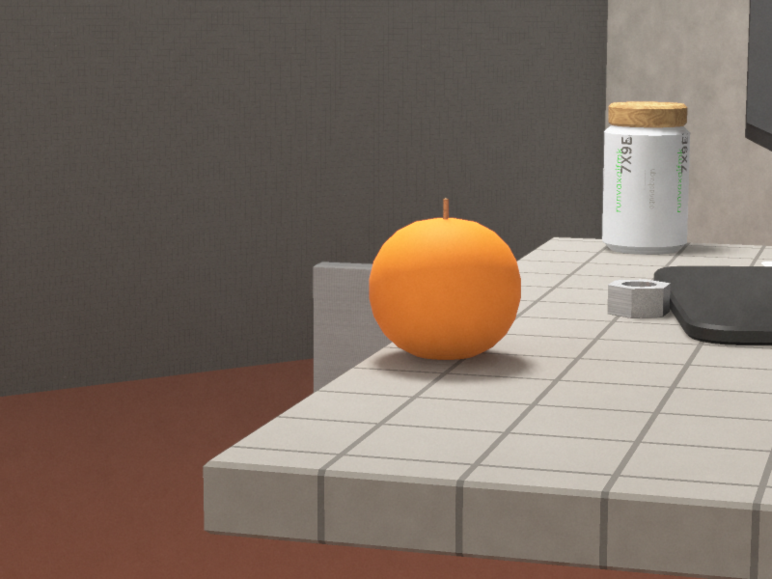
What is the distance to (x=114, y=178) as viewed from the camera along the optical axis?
4.408 meters

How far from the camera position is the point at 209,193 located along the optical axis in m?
4.556

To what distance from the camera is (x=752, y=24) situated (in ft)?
4.167

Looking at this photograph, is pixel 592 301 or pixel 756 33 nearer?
pixel 592 301

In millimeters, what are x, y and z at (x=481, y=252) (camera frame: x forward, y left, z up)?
(881, -46, 18)

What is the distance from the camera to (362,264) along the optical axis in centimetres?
410.8

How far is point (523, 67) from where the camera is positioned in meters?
5.033

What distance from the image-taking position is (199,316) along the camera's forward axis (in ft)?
15.047

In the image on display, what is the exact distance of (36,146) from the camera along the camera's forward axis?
4288mm

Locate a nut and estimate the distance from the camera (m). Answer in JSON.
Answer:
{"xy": [638, 298], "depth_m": 1.027}

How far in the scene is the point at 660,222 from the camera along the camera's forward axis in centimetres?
127.5

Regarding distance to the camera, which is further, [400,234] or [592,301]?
[592,301]

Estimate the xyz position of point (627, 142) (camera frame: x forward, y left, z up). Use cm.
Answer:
(127.0, -16.9, 10.3)

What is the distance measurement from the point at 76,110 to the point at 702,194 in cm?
169.7

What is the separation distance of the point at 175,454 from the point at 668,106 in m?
2.635

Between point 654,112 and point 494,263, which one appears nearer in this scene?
point 494,263

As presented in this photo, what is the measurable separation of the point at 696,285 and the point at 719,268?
71 millimetres

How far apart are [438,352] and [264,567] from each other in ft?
7.226
